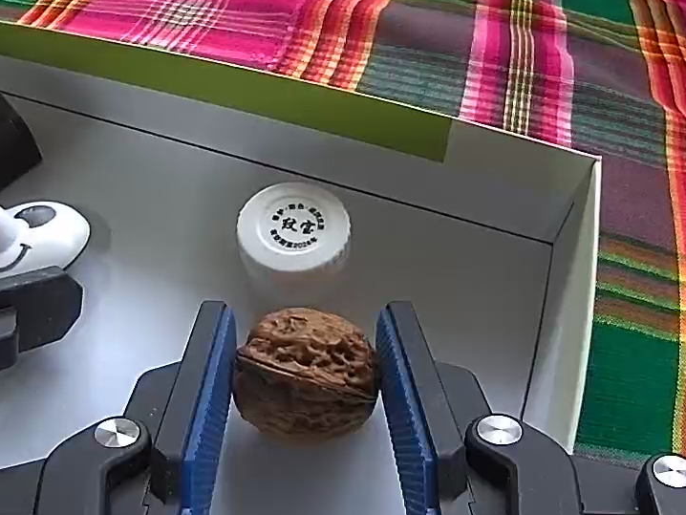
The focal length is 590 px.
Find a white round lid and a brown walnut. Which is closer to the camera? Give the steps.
White round lid: at (295, 230), depth ≈ 13.6 cm
Brown walnut: at (305, 383), depth ≈ 10.6 cm
Comparison: 10.6 < 13.6
Closer to the camera: brown walnut
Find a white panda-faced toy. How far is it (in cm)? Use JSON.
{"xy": [37, 235], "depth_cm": 13.4}
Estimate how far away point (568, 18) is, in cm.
22.8
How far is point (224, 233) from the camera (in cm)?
15.8
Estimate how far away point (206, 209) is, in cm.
16.4
